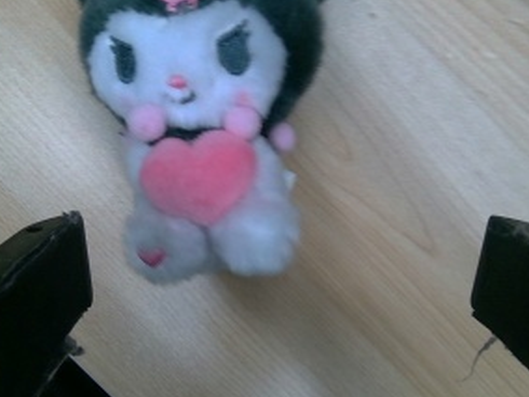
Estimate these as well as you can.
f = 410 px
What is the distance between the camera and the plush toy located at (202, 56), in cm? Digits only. 11
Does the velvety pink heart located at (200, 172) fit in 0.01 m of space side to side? No.
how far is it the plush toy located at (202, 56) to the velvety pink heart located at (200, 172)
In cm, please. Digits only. 3
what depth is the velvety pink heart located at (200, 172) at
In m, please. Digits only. 0.11
